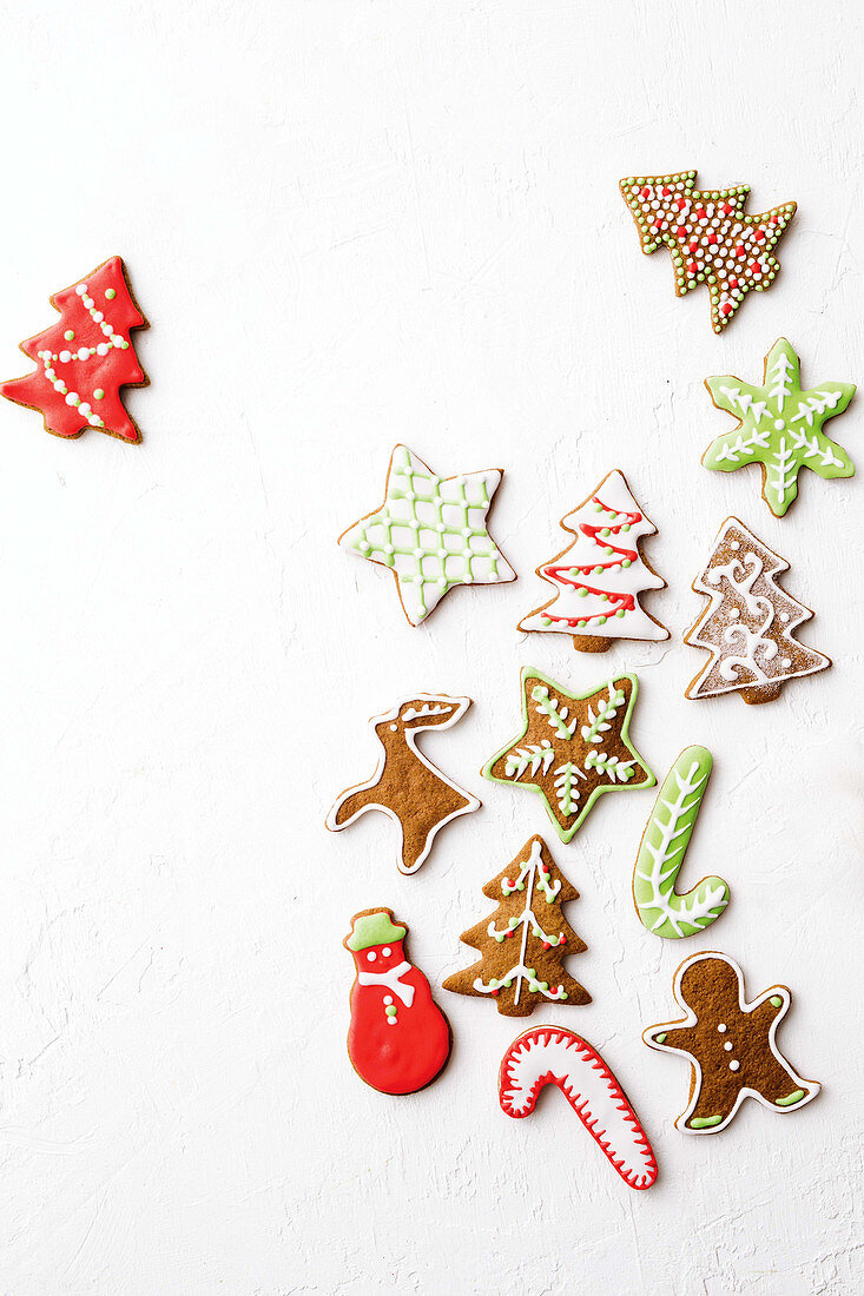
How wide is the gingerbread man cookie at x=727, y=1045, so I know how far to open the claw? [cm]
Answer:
~6.2 centimeters.
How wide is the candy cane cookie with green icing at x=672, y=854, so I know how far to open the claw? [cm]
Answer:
~3.8 centimeters.
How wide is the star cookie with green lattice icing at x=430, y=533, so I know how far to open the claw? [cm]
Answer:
~6.8 centimeters.
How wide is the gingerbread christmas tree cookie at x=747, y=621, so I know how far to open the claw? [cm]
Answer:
~5.4 centimeters.
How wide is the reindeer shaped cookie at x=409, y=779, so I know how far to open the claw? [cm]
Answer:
~5.8 centimeters.
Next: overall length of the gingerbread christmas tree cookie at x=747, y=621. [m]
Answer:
~0.081 meters.
